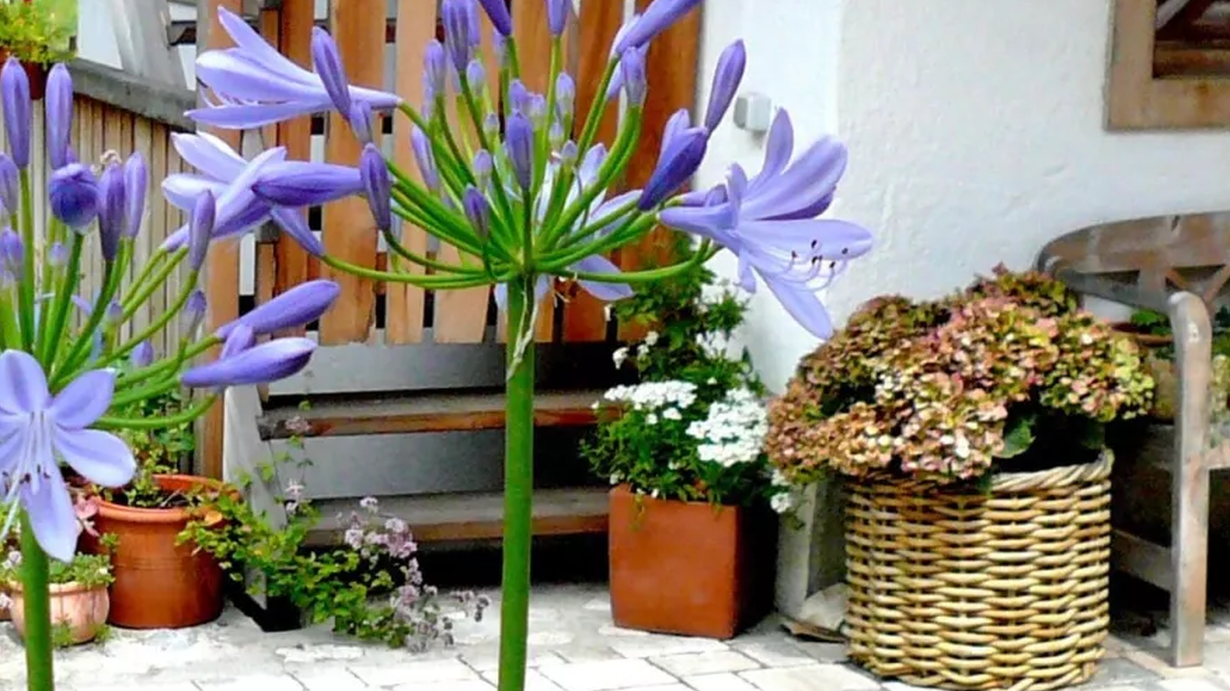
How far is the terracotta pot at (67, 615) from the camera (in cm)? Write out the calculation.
Opposite edges: (10, 613), (108, 613)
True size ≈ 22.0 cm
Size in the image = 108 − 10 = 98 px
Focal length ≈ 2420 px
Depth = focal length × true size ÷ size in the image = 2420 × 22.0 ÷ 98 = 543.3 cm
